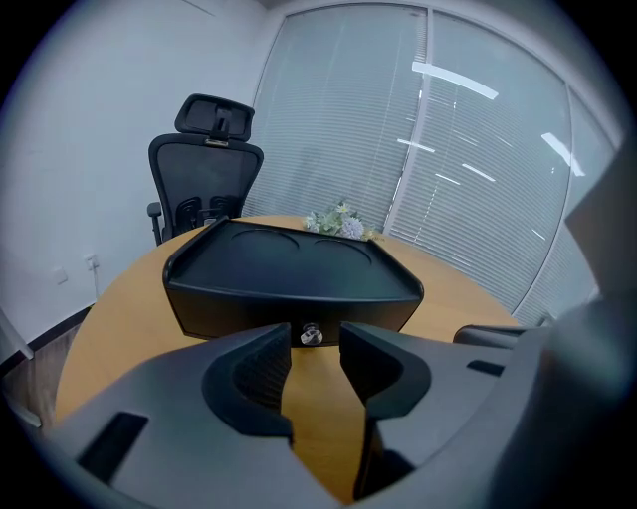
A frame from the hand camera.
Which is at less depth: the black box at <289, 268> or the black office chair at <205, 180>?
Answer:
The black box.
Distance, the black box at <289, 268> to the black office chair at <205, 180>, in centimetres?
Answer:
69.5 cm.
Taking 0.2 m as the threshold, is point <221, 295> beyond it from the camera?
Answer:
No.
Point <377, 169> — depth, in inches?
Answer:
25.7 in.
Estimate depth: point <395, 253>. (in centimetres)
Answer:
46.2 cm.
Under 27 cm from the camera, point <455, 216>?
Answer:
No.
